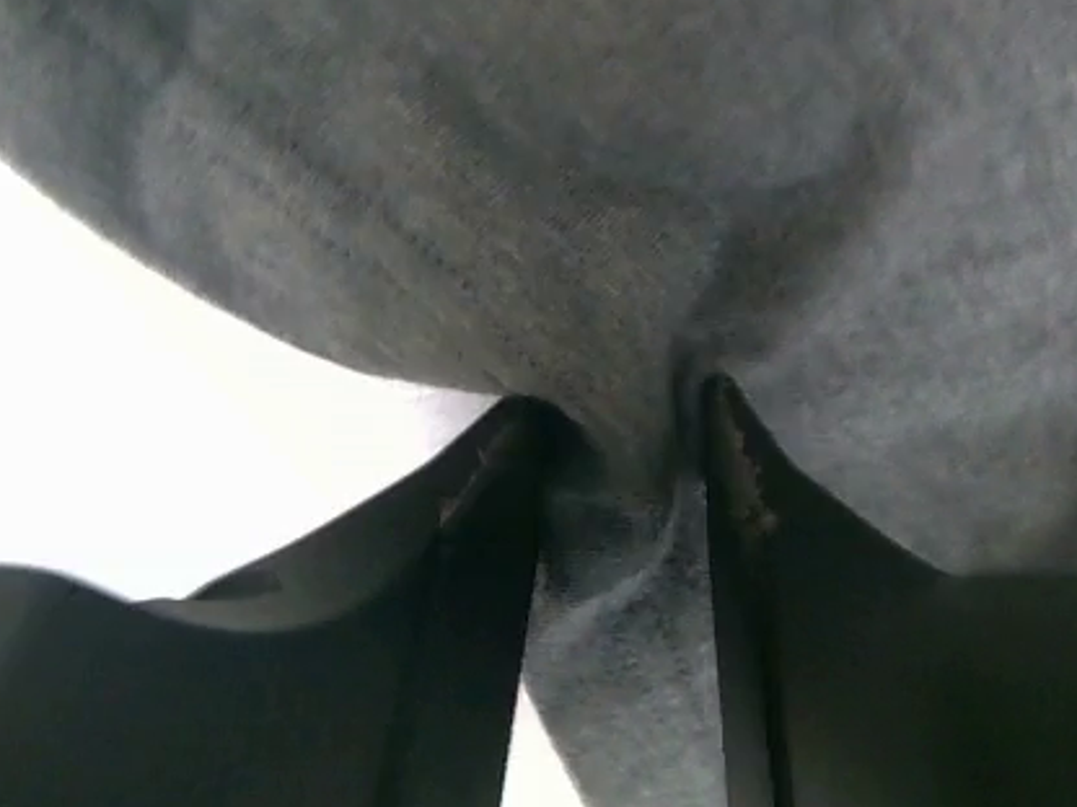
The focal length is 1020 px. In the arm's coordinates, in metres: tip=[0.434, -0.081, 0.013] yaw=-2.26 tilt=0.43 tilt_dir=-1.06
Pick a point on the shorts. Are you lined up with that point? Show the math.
Shorts: pixel (819, 37)
Where the gripper would land: (620, 389)
Gap right in the image ≈ 0.024 m
Gap up in the image ≈ 0.053 m
Image right, in the arm's axes = (cos(yaw), sin(yaw)) = (cos(-2.26), sin(-2.26)) = (-0.636, -0.772)
Image up, in the arm's axes = (-sin(yaw), cos(yaw)) = (0.772, -0.636)
Move = gap right * image right + gap up * image up = 0.024 * (-0.636, -0.772) + 0.053 * (0.772, -0.636) = (0.026, -0.052) m
Goal = tip + move = (0.434, -0.081) + (0.026, -0.052) = (0.460, -0.133) m
Distance to move = sqrt(0.026^2 + (-0.052)^2) = 0.058 m
Lined up (within 0.02 m)? 0.058 >= 0.02, so no
